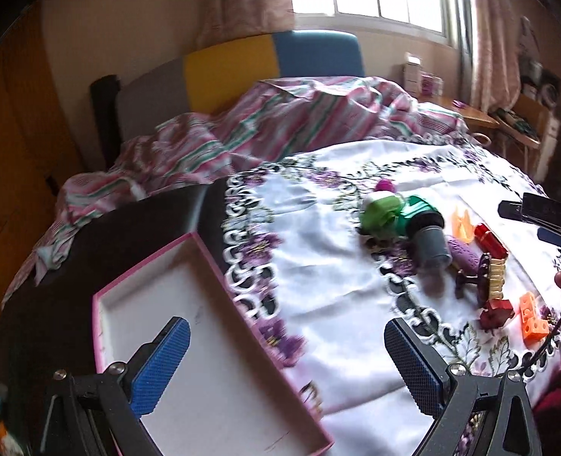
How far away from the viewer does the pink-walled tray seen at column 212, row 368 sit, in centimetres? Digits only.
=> 19.5
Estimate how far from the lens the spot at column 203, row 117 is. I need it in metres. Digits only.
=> 0.778
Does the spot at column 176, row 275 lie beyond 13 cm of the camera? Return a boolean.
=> true
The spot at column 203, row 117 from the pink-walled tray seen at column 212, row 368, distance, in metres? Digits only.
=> 0.836
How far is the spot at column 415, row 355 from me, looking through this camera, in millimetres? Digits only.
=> 68
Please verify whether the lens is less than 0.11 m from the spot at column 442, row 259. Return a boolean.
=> false
